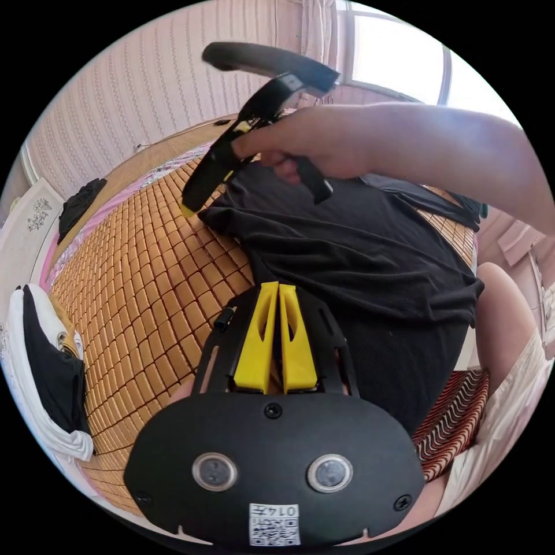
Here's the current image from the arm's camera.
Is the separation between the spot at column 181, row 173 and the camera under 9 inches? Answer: no
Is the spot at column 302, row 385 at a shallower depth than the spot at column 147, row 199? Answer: yes
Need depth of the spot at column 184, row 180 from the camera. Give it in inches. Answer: 14.7
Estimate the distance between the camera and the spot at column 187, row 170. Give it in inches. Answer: 15.9
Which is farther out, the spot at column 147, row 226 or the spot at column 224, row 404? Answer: spot at column 147, row 226
